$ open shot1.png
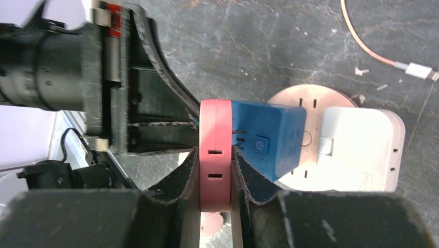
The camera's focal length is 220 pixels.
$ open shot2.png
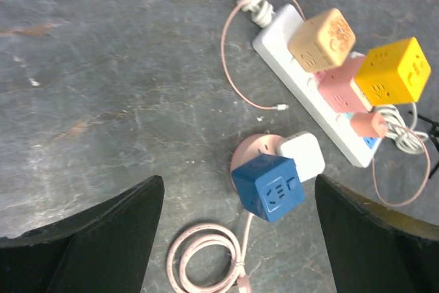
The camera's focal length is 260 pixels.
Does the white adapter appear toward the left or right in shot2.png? Right.
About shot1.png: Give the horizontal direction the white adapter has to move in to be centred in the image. Left.
